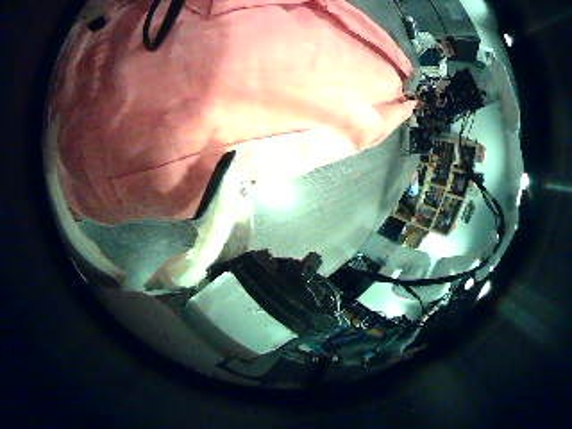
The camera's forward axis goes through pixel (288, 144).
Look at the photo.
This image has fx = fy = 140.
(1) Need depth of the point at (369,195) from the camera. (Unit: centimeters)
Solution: 22.1cm
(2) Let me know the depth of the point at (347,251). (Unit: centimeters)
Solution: 23.1cm
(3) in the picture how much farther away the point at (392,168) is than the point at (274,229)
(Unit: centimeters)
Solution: 15.4cm
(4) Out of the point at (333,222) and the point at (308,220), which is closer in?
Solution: the point at (308,220)
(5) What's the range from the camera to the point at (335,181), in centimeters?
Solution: 15.6cm
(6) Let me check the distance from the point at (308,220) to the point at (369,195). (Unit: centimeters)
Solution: 15.0cm
